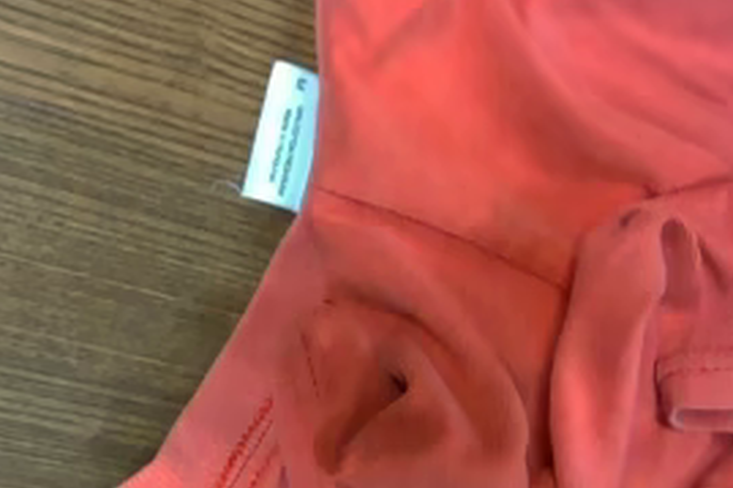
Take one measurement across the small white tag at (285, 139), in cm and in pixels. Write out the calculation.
True size: about 3.2 cm
Opposite edges: (270, 202), (303, 70)
Size in the image = sqrt((303 - 270)^2 + (202 - 70)^2) = 136 px
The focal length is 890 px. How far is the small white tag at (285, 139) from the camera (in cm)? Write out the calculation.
Depth = focal length * true size / size in the image = 890 * 3.2 / 136 = 20.9 cm
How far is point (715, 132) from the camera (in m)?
0.24
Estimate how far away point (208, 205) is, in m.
0.20
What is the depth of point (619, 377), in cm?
20.5
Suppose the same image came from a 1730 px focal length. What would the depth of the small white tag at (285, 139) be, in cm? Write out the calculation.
Depth = focal length * true size / size in the image = 1730 * 3.2 / 136 = 40.7 cm
